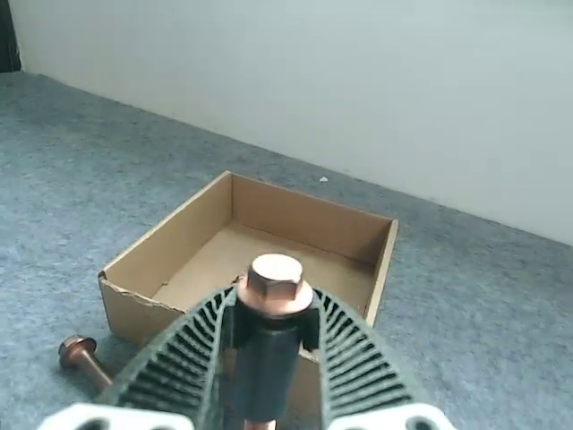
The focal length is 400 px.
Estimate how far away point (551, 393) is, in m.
0.263
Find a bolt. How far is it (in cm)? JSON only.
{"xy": [76, 349], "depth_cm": 23.2}
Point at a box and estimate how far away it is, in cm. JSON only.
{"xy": [242, 219], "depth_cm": 37.1}
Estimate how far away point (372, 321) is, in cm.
22.1
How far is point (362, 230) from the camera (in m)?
0.332
